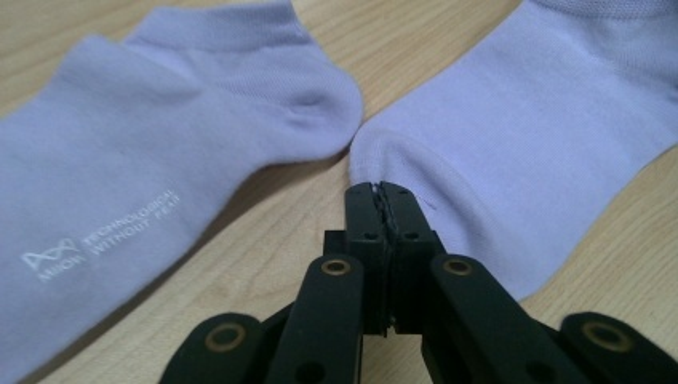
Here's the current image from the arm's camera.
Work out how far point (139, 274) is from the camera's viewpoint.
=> It's roughly 10.5 cm from the lens.
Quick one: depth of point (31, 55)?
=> Point (31, 55) sits about 13.5 cm away.
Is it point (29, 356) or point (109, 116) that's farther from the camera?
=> It would be point (109, 116).
